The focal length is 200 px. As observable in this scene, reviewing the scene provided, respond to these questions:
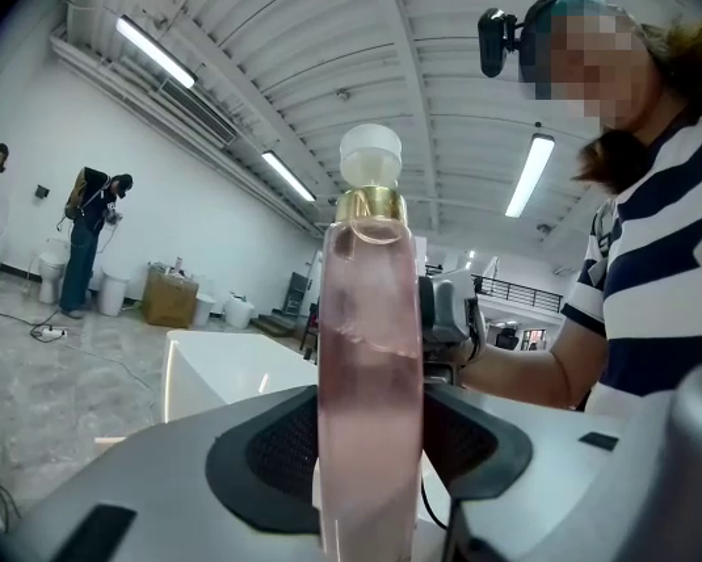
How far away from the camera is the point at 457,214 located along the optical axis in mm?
2847

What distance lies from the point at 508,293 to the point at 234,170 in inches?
301.04

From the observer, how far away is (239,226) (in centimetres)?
352.5

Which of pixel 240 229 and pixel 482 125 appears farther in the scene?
pixel 240 229

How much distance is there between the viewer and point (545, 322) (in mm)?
4530

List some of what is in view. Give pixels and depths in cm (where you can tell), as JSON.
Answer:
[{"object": "bathtub", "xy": [218, 361], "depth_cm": 79.8}, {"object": "bottle", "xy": [369, 401]}]

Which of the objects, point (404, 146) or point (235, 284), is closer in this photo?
point (404, 146)

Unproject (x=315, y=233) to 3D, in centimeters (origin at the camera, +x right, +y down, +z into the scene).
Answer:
(-91.3, -122.5, 498.5)

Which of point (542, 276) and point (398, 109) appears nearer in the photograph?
point (398, 109)

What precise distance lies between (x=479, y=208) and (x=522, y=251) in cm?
128.5

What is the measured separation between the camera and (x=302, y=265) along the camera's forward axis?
5.272 metres

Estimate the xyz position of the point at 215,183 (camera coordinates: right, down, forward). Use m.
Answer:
(-2.351, -1.687, 2.920)

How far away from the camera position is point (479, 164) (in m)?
1.802

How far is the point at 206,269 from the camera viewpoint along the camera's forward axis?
3112mm

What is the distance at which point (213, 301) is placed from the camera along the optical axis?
289.3 cm

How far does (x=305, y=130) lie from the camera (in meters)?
2.226

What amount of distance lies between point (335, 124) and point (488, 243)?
2951mm

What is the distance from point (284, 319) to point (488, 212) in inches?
179.16
